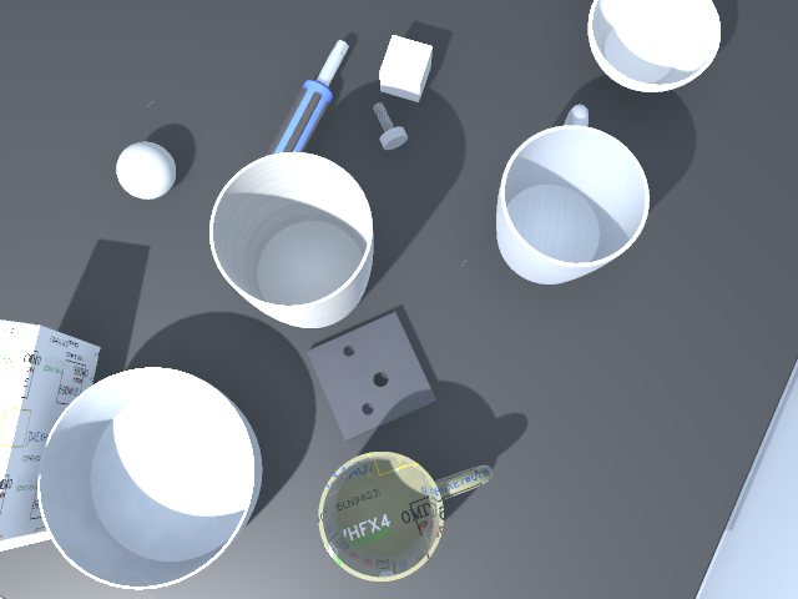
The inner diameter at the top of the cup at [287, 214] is 3.5 inches.
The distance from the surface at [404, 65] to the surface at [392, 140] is 2.1 inches.
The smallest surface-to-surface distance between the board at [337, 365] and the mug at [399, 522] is 0.6 inches.
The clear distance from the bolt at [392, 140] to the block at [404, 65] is 0.5 inches.
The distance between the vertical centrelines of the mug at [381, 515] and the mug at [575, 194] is 8.7 inches.
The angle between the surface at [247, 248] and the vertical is 5 degrees.
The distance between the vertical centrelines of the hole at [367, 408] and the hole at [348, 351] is 1.6 inches.
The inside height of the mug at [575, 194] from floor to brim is 3.1 inches.
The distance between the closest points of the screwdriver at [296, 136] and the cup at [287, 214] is 1.3 inches.
